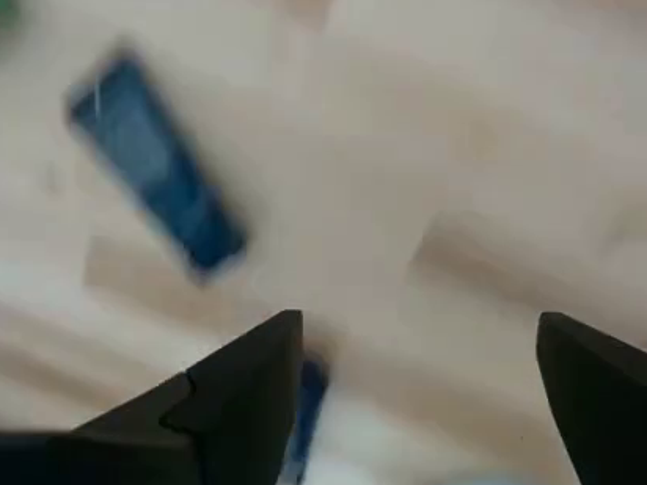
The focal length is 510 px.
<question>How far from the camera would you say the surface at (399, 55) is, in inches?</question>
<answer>8.5 in</answer>
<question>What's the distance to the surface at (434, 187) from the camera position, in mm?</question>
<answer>236 mm</answer>
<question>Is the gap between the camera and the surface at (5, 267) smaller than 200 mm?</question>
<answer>no</answer>
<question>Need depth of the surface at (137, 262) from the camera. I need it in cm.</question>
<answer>28.0 cm</answer>
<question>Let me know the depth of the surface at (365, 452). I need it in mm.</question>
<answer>309 mm</answer>
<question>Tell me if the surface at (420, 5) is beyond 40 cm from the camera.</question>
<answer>no</answer>
